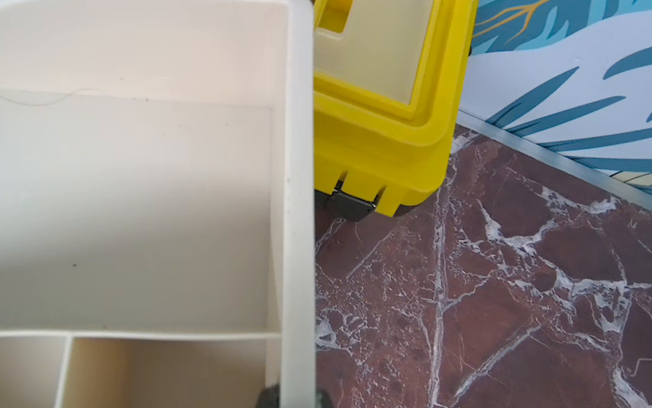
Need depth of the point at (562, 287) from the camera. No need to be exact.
About 43 centimetres
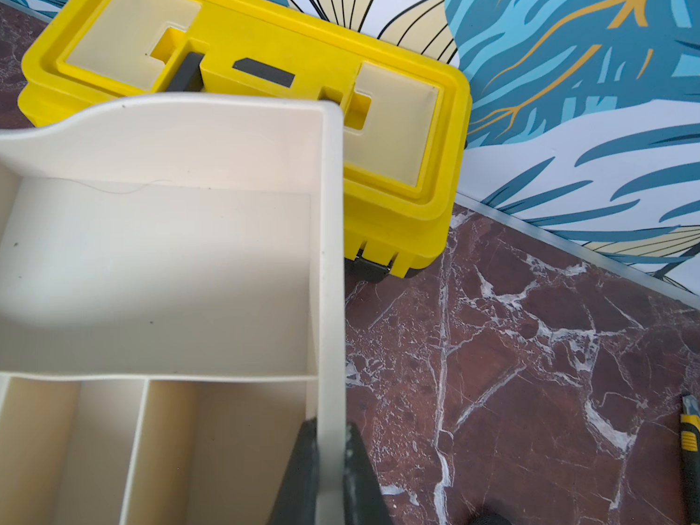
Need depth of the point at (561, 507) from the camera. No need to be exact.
About 37 centimetres
